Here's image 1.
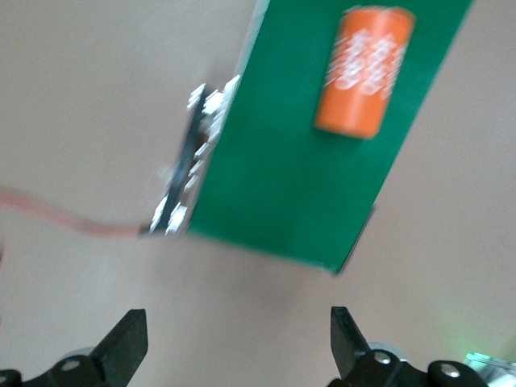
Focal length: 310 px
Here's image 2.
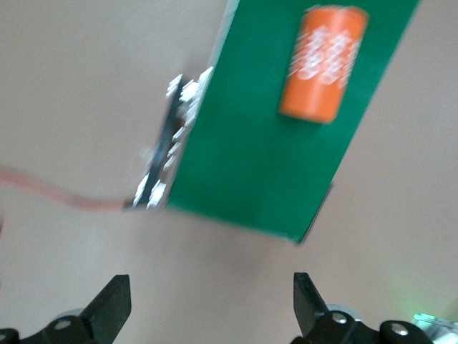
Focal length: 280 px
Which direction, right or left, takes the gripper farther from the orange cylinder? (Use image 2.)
left
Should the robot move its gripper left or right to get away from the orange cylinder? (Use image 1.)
left
